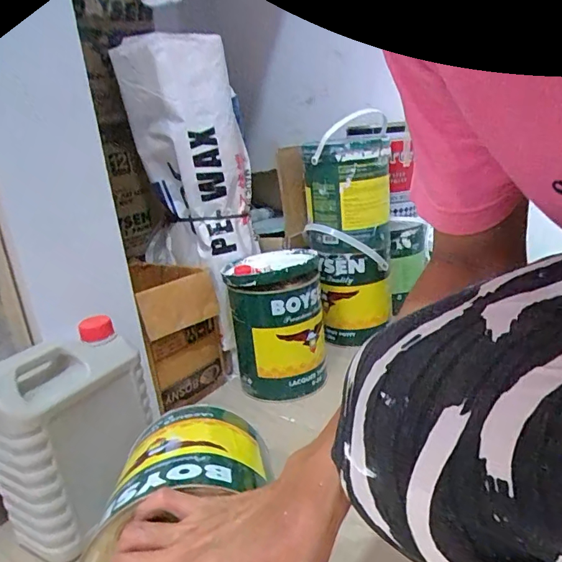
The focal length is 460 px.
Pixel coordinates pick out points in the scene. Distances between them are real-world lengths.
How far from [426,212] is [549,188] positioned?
0.119m

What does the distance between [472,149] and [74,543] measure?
57.7 cm

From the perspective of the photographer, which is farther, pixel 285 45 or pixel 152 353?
pixel 285 45

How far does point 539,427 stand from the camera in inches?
7.14

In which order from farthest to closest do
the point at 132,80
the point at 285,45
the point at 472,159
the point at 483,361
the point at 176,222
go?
1. the point at 285,45
2. the point at 176,222
3. the point at 132,80
4. the point at 472,159
5. the point at 483,361

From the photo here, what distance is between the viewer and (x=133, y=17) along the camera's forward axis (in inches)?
34.84

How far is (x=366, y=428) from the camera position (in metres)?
0.208

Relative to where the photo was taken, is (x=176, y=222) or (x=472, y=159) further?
(x=176, y=222)

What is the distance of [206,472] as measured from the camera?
1.167 feet

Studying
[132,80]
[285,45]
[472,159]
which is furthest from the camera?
[285,45]

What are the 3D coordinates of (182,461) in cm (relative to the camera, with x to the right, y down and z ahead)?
(-8.0, 14.7, 37.6)

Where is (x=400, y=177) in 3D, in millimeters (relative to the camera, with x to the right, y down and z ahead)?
(260, -225, 1006)

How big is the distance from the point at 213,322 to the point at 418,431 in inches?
28.49

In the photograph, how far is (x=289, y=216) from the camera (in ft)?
3.195

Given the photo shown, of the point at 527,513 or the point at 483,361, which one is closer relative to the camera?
the point at 527,513

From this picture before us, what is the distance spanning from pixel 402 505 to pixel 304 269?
605 mm

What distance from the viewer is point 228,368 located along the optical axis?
926 mm

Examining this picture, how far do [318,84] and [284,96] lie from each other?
0.097 metres

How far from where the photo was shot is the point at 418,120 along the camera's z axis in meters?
0.326

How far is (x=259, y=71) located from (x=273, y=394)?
84.3 cm

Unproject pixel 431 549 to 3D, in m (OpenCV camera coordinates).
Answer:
(0.062, 0.111, 0.191)

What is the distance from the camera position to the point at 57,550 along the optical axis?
20.48 inches

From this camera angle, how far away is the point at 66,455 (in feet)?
1.656
